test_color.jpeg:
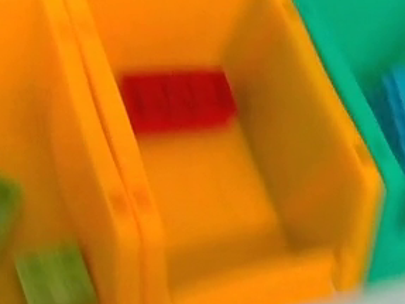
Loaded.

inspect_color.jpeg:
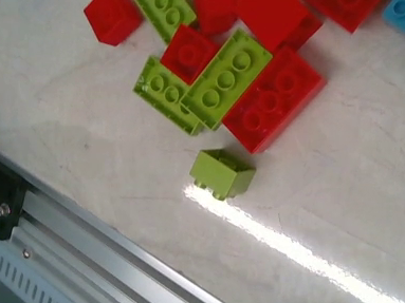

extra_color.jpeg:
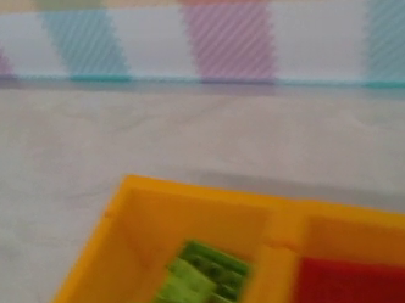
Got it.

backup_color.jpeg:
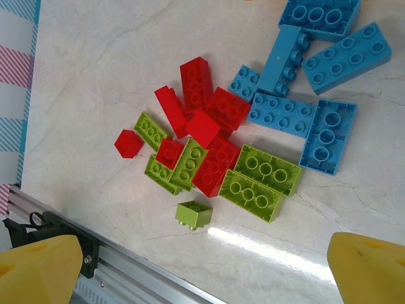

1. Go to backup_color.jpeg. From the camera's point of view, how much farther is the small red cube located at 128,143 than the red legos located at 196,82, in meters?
~0.061 meters
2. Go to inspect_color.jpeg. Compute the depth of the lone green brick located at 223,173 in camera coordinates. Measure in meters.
~0.268 meters
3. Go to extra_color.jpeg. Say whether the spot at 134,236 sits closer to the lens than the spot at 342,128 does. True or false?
True
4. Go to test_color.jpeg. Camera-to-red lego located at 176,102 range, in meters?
~0.322 meters
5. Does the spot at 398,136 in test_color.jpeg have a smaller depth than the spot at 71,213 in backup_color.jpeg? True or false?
True
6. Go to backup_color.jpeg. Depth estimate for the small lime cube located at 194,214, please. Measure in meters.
~0.284 meters
